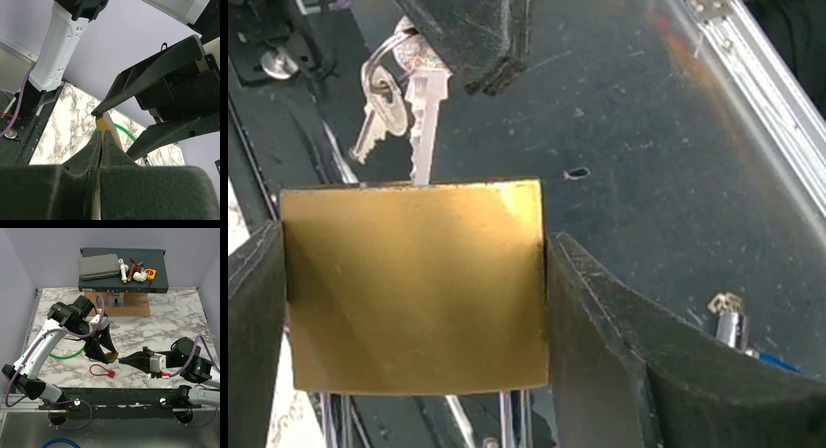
Q: Now determine: the silver key seen at [421, 115] or pixel [677, 36], which is farther from the camera? Reply in plain English.
A: Ranking the silver key seen at [421, 115] and pixel [677, 36] by depth, the farther comes out as pixel [677, 36].
Q: How far from the camera would you say the padlock seen at [412, 287] is? Reply in plain English.
A: From the viewpoint of this photo, the padlock seen at [412, 287] is 139 mm away.
Q: Looking at this photo, what's the depth of pixel [799, 67]? Reply in plain English.
A: Looking through the camera, pixel [799, 67] is about 831 mm away.
Q: Am I right that pixel [739, 33] is closer to the camera than pixel [513, 96], or not?
A: no
Q: For this image, determine the depth of pixel [332, 344]. Reply in plain English.
A: The z-distance from the camera to pixel [332, 344] is 142 mm.
Q: What depth would a depth sensor at the camera report for pixel [763, 149]? Reply in plain English.
A: Pixel [763, 149] is at a depth of 717 mm.
Q: For this image, determine the depth of pixel [763, 32]. Reply in plain English.
A: Pixel [763, 32] has a depth from the camera of 791 mm.
